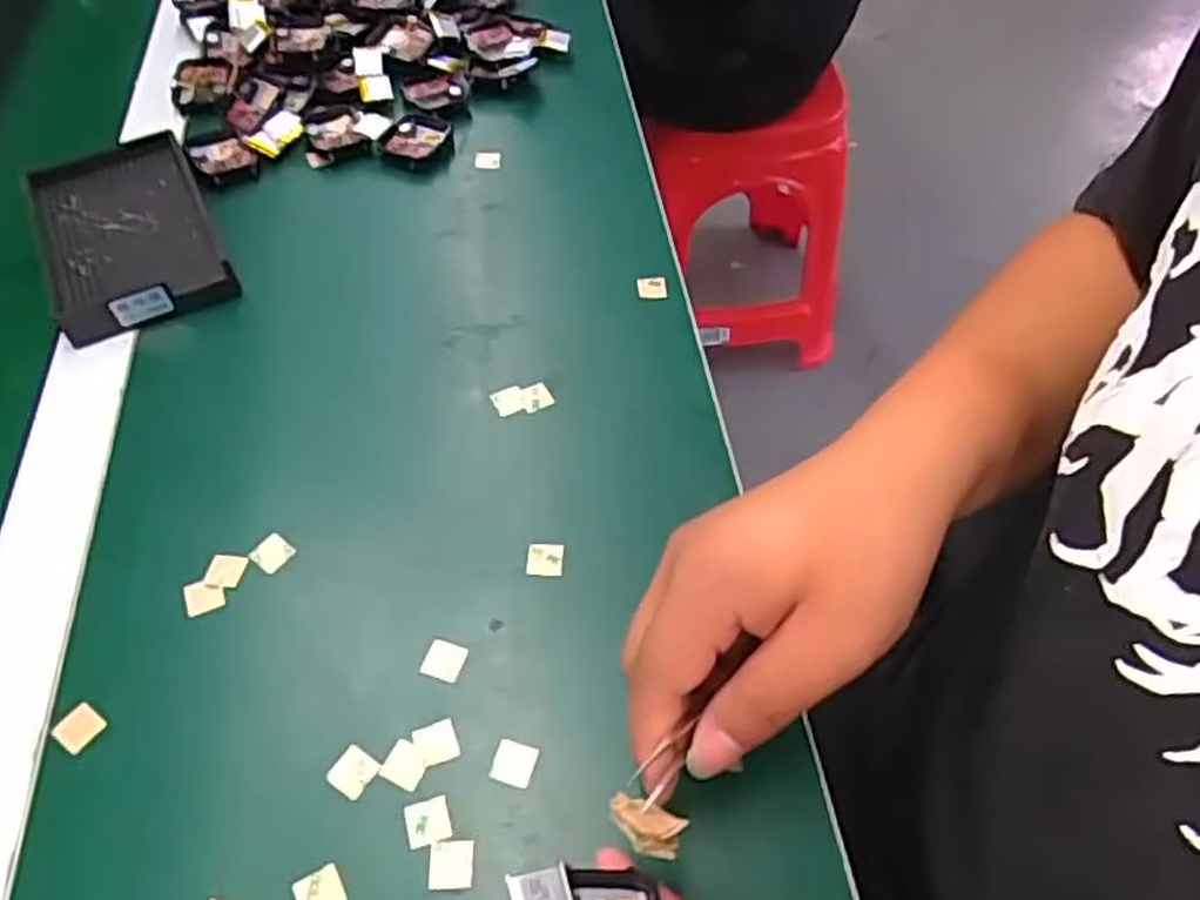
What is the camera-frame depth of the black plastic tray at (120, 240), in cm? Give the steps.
Opposite edges: (42, 267), (208, 212)
Physical span across the view ≈ 10.1 cm
Apparent span = √((208 − 42)² + (267 − 212)²) = 175 px
Focal length ≈ 860 px
Distance = focal length × physical span ÷ apparent span = 860 × 10.1 ÷ 175 = 49.6 cm
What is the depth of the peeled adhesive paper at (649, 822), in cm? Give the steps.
Opposite edges: (611, 799), (687, 829)
Physical span across the view ≈ 2.6 cm
Apparent span = √((687 − 611)² + (829 − 799)²) = 82 px
Distance = focal length × physical span ÷ apparent span = 860 × 2.6 ÷ 82 = 27.3 cm
